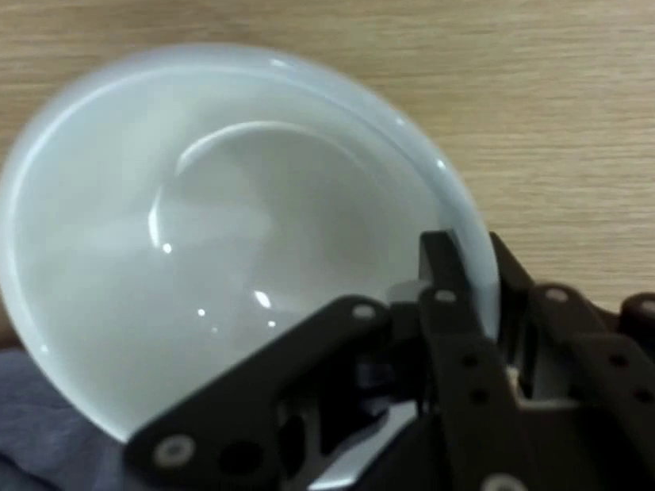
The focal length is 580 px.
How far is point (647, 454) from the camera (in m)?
0.075
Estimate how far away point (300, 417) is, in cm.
10.0
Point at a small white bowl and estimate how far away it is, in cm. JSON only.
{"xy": [225, 190], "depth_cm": 19.3}
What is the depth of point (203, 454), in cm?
8.3
